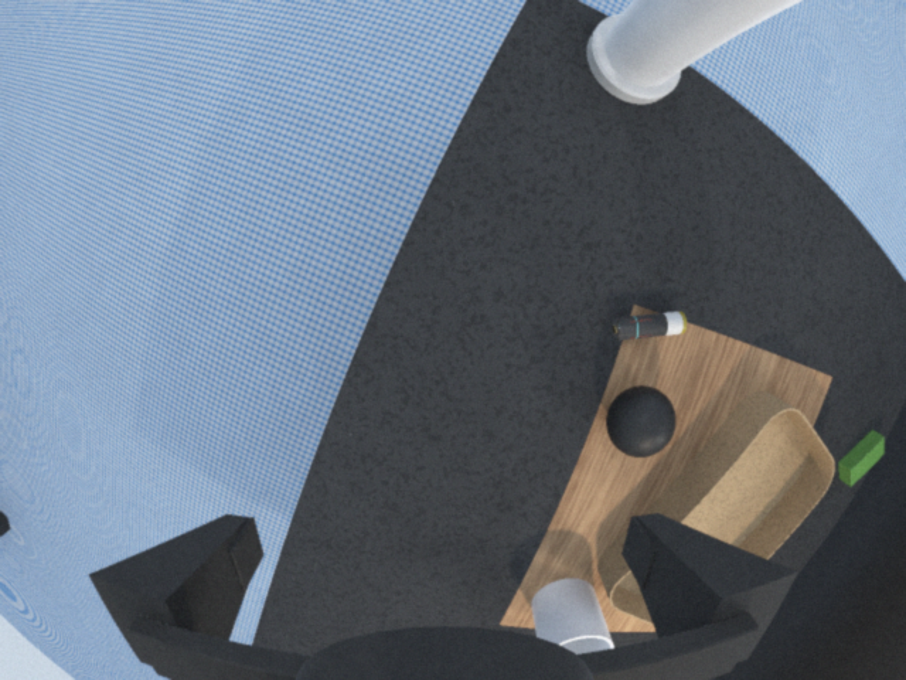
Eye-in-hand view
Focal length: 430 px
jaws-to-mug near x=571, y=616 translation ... right by 13.8 centimetres, down by 29.8 centimetres, forward by 21.3 centimetres
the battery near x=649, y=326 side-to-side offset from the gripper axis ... right by 18.4 centimetres
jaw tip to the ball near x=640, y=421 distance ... 27.4 centimetres
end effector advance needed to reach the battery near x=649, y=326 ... 24.8 centimetres
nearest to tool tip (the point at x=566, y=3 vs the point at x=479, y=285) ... the point at x=479, y=285
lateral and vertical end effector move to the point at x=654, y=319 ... right by 19.1 centimetres, up by 2.3 centimetres
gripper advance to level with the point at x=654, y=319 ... 25.1 centimetres
